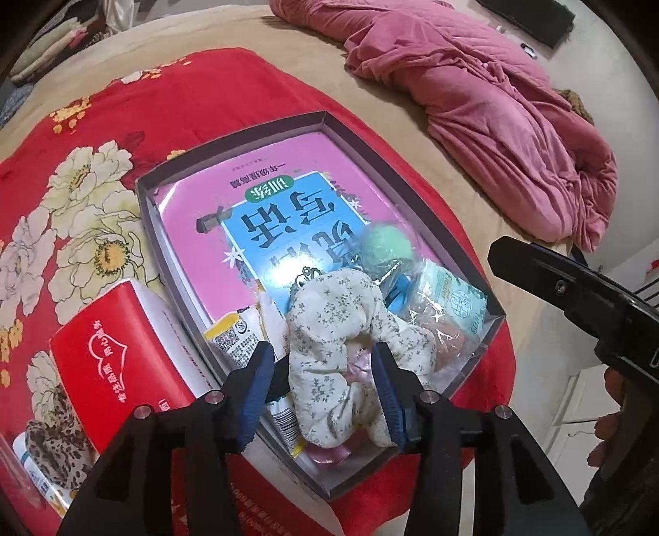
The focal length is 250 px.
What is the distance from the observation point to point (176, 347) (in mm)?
106

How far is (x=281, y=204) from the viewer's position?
22.4cm

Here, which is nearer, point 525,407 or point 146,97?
point 525,407

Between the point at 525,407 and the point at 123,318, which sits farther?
the point at 525,407

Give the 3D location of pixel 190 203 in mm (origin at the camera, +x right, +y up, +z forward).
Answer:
(-124, 72, 202)

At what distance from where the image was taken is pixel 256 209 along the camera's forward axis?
0.217 m

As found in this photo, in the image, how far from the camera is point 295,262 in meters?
0.206

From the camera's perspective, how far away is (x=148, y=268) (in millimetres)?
177

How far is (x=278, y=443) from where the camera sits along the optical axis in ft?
0.471

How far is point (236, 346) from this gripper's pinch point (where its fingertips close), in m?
0.057

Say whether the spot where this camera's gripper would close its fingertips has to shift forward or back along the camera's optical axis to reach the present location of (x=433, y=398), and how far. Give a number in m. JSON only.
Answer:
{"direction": "back", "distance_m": 0.056}

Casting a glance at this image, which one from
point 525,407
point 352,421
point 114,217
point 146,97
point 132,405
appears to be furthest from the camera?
point 146,97

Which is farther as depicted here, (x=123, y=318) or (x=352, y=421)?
(x=352, y=421)

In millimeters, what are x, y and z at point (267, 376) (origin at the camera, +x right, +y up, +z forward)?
(-25, -40, 101)

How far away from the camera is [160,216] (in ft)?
0.620

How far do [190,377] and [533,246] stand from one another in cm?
16.1

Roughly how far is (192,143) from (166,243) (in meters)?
0.141

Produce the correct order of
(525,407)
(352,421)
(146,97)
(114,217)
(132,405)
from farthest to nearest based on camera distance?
(146,97), (525,407), (114,217), (352,421), (132,405)

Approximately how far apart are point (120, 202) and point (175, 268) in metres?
0.117

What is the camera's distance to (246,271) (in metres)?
0.195

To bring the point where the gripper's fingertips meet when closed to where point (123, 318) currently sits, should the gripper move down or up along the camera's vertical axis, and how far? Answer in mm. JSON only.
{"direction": "up", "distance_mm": 18}

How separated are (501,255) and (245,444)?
125 mm

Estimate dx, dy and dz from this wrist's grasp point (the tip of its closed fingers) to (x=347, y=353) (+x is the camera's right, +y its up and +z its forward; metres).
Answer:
(0.012, -0.004, 0.004)

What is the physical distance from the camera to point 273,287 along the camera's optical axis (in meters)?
0.195

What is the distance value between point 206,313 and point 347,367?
4.51 inches

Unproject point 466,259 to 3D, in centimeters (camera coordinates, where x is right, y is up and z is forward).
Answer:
(13.5, 2.1, 21.6)

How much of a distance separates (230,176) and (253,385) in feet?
0.677
